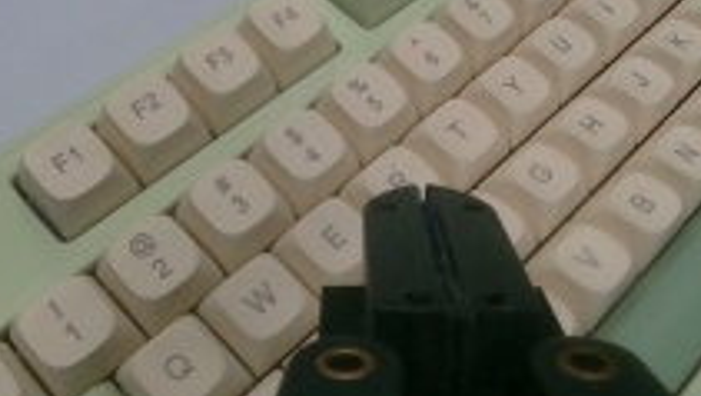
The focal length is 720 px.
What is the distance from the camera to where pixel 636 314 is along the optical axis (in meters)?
0.137

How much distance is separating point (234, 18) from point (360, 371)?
4.89 inches

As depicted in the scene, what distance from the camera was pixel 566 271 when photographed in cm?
14.0

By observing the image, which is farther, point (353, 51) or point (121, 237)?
point (353, 51)

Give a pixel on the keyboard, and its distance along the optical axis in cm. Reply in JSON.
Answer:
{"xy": [569, 8], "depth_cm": 18.0}

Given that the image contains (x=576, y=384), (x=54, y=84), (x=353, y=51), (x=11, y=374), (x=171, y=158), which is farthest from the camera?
(x=54, y=84)

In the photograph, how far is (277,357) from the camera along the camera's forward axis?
0.425ft

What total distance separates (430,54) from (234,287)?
0.229 ft

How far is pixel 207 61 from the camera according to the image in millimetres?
154

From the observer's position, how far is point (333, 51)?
6.69 inches

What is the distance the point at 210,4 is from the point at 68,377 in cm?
13.2

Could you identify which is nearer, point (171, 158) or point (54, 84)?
point (171, 158)

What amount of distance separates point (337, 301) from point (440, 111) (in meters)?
0.081

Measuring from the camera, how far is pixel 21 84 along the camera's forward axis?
199mm

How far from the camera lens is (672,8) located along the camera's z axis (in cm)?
19.0

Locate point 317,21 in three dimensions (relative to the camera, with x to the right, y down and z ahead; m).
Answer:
(-0.008, -0.040, 0.164)

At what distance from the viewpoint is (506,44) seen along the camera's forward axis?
17.3cm

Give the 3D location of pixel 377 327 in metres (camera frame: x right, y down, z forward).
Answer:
(0.003, 0.014, 0.076)
